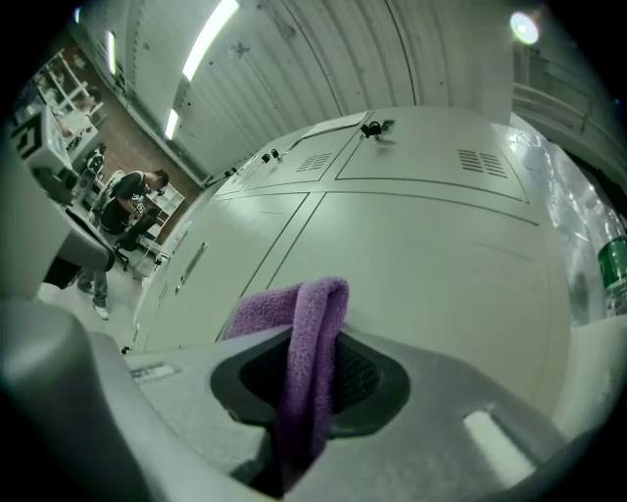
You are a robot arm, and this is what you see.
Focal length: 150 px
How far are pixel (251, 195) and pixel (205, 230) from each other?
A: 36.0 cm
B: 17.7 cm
B
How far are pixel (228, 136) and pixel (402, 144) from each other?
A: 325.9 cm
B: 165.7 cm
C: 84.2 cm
A
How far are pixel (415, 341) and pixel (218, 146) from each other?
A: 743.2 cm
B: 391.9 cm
B
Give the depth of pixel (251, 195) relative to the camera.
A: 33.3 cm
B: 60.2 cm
A
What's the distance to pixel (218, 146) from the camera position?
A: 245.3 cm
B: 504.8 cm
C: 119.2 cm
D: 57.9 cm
A
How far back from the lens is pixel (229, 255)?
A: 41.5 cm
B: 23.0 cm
B
